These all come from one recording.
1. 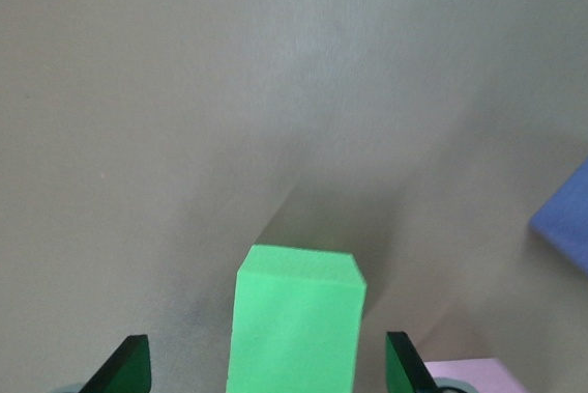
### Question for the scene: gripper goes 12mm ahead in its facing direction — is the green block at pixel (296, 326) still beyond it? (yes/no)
yes

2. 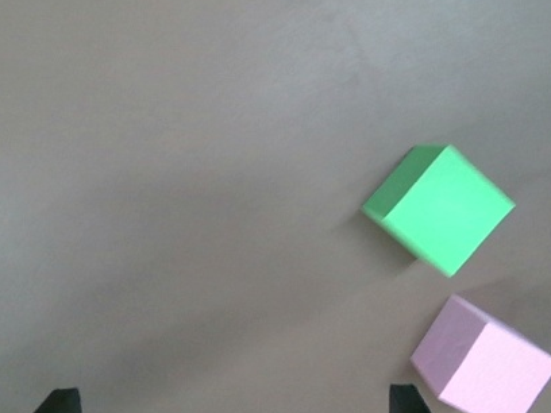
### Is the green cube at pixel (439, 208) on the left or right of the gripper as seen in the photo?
right

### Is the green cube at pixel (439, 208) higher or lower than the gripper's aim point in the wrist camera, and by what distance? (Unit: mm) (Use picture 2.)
About 38mm up.

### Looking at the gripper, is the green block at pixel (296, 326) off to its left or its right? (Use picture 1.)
Easy: right.

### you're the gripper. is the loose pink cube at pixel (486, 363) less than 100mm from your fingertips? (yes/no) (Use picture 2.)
no

